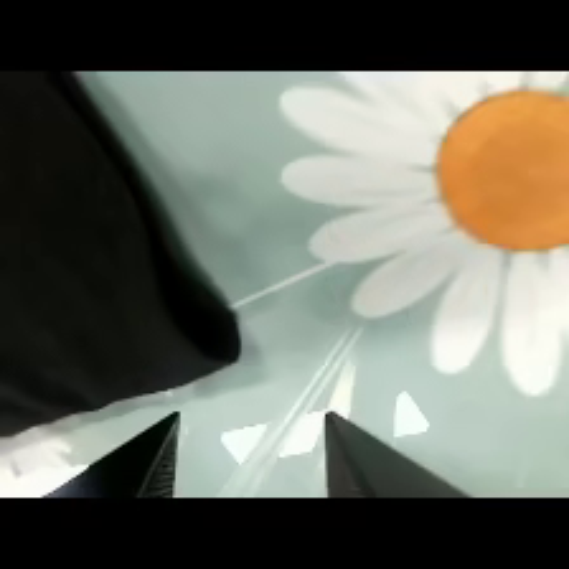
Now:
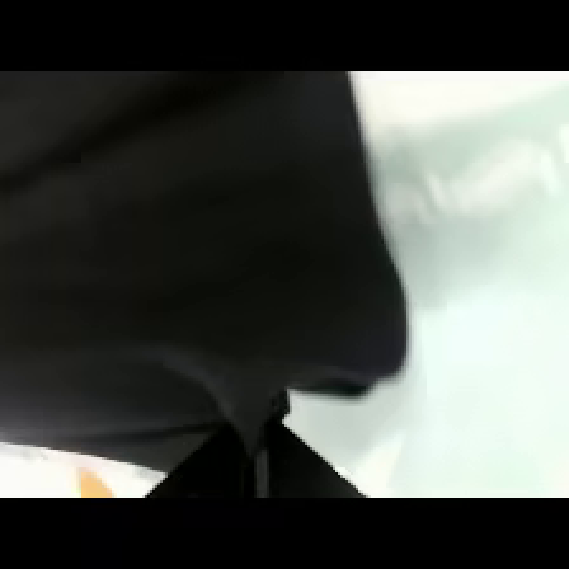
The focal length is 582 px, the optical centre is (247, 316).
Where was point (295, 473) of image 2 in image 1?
on the gripper
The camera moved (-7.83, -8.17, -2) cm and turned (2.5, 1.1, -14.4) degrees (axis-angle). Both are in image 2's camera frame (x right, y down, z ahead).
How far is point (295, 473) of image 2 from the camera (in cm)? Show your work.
Match in image 1: it moves with the camera, so can't triangulate
Depth ≈ 14.3 cm
